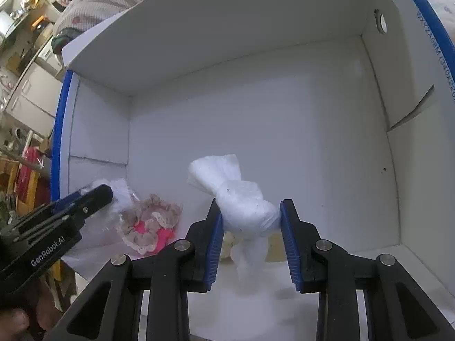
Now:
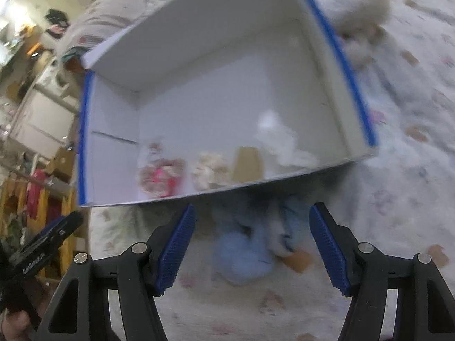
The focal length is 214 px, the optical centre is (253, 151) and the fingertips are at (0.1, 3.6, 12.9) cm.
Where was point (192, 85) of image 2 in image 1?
[204, 102]
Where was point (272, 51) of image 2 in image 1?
[324, 75]
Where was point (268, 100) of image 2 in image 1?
[311, 144]
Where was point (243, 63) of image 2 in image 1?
[281, 84]
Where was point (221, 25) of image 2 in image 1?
[258, 25]
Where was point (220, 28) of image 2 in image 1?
[255, 29]
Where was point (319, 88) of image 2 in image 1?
[385, 144]
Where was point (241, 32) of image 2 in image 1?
[283, 39]
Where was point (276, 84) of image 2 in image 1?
[326, 126]
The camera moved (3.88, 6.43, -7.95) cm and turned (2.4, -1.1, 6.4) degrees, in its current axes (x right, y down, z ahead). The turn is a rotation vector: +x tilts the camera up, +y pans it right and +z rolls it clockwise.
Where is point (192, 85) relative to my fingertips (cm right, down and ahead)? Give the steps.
Same point in image 1: (204, 102)
Lens distortion: too large to triangulate
Depth by eye ≈ 31.7 cm
Right of the camera ≈ -9.6 cm
Down from the camera ≈ -10.4 cm
Offset = (right, down, depth) − fingertips = (-9.6, -10.4, 31.7) − (0.1, 3.6, 12.9) = (-9.7, -14.0, 18.8) cm
Would closing now pinch that exact spot? no
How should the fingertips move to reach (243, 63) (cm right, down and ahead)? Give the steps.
Same point in image 1: (281, 84)
Lens distortion: small
With the camera's turn undone = (281, 84) rotated by (-2.4, 1.1, -6.4) degrees = (278, 91)
Shift in x = 278 − 243 = 35 px
Pixels from centre = 278 − 253 = 25 px
Depth = (focal length × move right − pixels from centre × move ahead) / shift = (214 × 3.88 − 25 × (-7.95)) / 35 = (830.32 − (-198.75)) / 35 = 1029.07 / 35 = 29.4 cm
Right of the camera ≈ -1.4 cm
Down from the camera ≈ -12.8 cm
Offset = (right, down, depth) − fingertips = (-1.4, -12.8, 29.4) − (0.1, 3.6, 12.9) = (-1.5, -16.4, 16.5) cm
Would closing now pinch that exact spot? no
